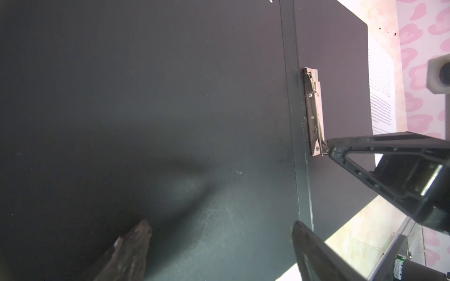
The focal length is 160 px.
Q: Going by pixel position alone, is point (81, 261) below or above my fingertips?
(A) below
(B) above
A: (A)
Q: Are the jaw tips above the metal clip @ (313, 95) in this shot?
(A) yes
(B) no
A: (B)
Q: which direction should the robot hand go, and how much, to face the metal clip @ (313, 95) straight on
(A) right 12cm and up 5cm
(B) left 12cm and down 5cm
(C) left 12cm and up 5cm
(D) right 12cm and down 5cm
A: (A)
